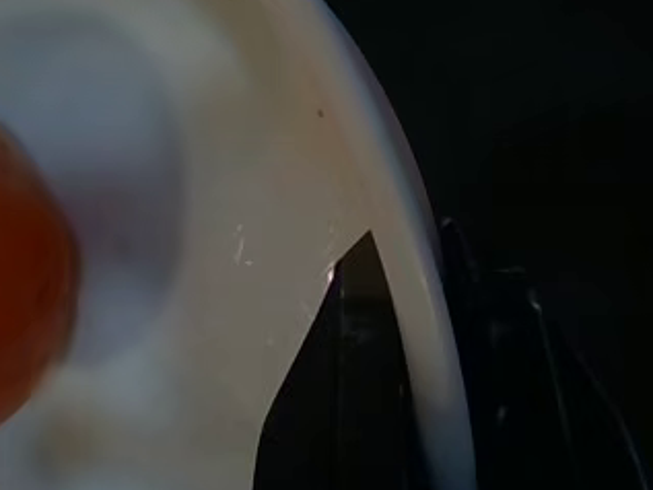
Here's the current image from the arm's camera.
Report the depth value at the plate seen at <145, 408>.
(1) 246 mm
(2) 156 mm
(2) 156 mm
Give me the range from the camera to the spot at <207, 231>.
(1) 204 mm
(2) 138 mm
(2) 138 mm
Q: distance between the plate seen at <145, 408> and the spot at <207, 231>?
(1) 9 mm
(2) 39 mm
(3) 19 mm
(2) 39 mm
